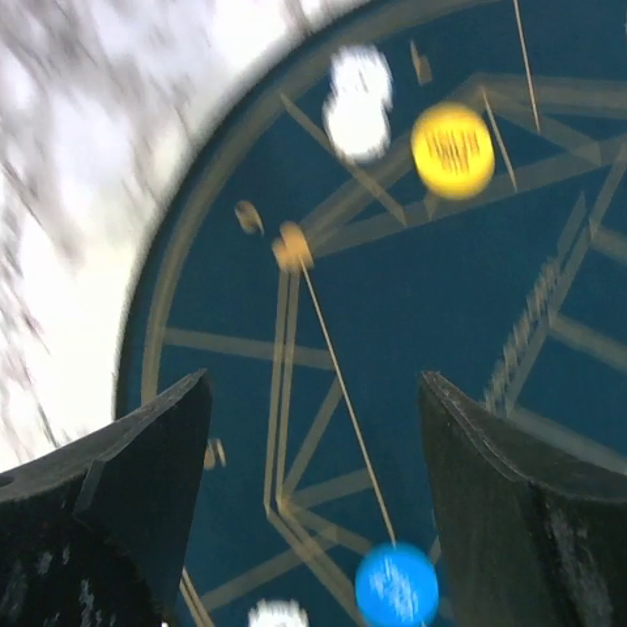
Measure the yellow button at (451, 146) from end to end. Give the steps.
Actual span ~ 6.3 cm
Edges: (441, 103), (464, 197)
Apparent span = sqrt((464 - 441)**2 + (197 - 103)**2) = 97 px
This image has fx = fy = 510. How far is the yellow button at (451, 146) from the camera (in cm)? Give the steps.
Distance from the camera = focal length * actual span / apparent span = 510 * 6.3 / 97 = 33.1 cm
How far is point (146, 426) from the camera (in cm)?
10.1
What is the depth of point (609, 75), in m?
0.333
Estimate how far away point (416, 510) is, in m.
0.317
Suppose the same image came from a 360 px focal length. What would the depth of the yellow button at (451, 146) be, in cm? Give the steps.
Distance from the camera = focal length * actual span / apparent span = 360 * 6.3 / 97 = 23.4 cm
